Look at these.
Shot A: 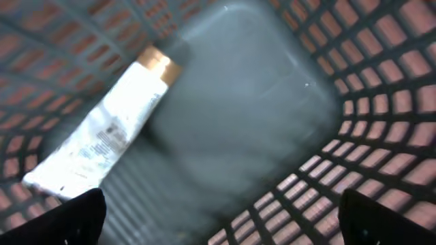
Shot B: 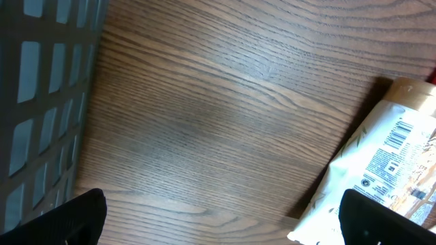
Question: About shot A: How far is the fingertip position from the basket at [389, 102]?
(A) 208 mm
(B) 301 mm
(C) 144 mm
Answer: (A)

